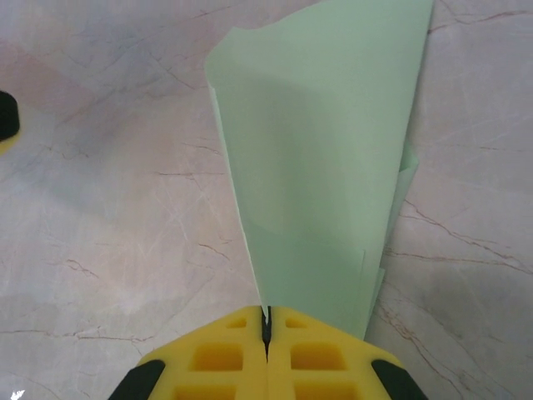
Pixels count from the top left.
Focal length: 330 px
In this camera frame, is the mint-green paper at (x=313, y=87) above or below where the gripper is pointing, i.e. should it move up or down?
up
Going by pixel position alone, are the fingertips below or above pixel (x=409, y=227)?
below
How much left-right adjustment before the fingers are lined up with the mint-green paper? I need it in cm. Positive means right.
1.9
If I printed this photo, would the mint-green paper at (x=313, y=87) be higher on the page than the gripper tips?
yes
